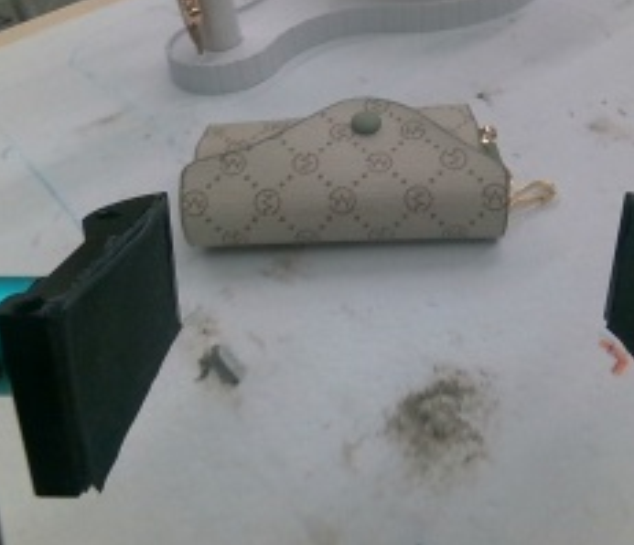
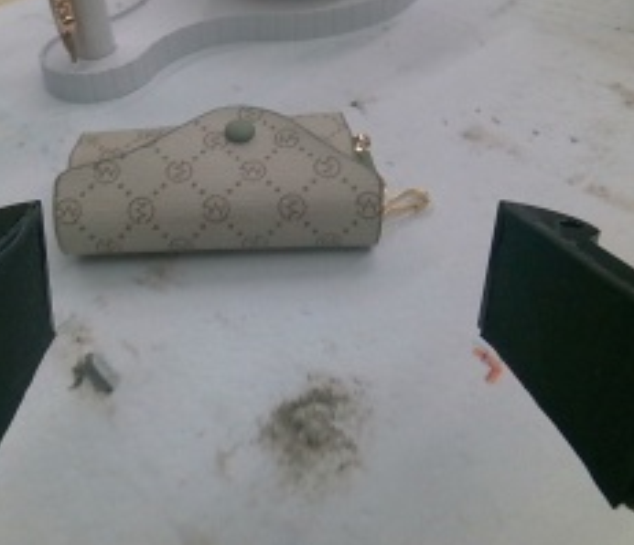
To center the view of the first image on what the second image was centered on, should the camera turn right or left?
right
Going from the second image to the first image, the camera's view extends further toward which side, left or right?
left
